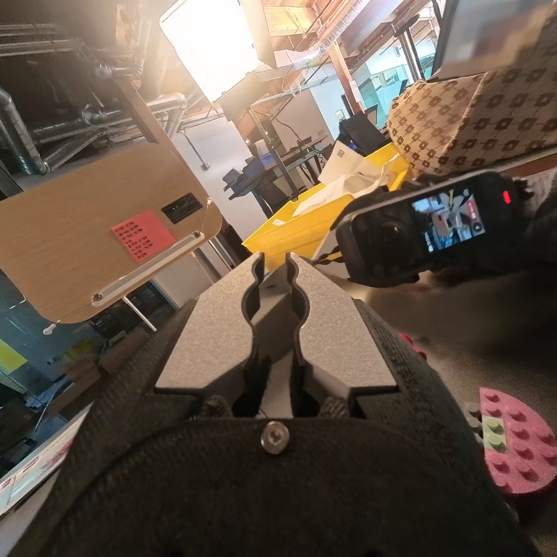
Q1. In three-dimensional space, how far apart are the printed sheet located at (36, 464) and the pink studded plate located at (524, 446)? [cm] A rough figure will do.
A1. 60

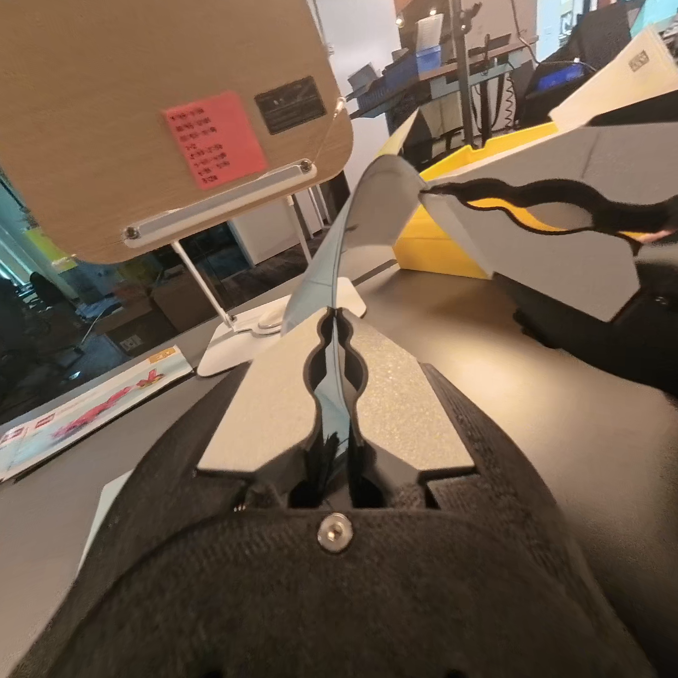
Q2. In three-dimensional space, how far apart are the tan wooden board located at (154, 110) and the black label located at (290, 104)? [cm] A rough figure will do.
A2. 14

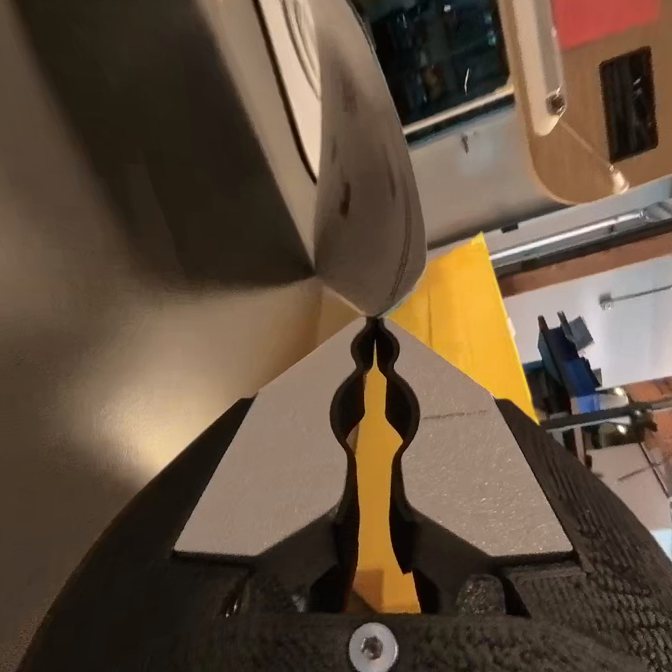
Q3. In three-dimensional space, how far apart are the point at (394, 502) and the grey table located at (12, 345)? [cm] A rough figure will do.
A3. 8

